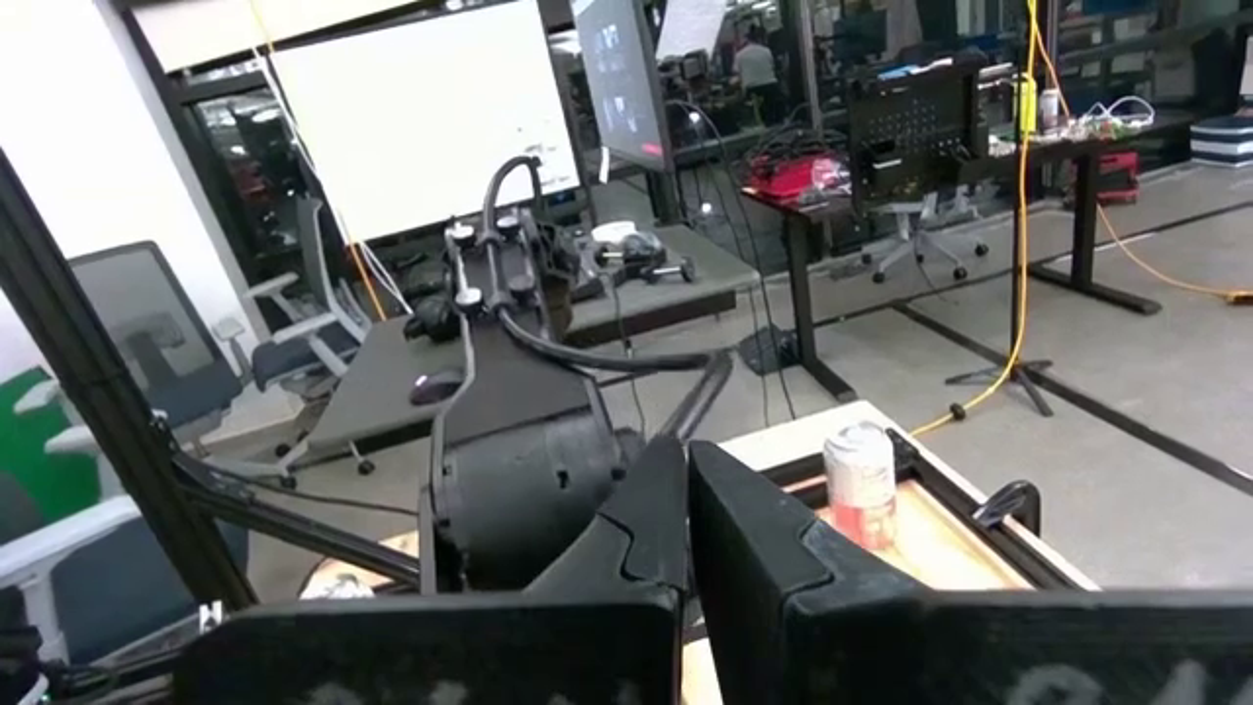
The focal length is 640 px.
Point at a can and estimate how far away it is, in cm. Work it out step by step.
Pixel: (858, 459)
Edge pixels: (828, 488), (895, 484)
Size in the image = √((895 - 828)² + (488 - 484)²) = 67 px
True size ≈ 6.3 cm
Depth = focal length · true size / size in the image = 640 · 6.3 / 67 = 60.2 cm
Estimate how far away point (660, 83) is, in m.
1.01
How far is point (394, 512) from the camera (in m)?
2.37
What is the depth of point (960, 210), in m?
3.53
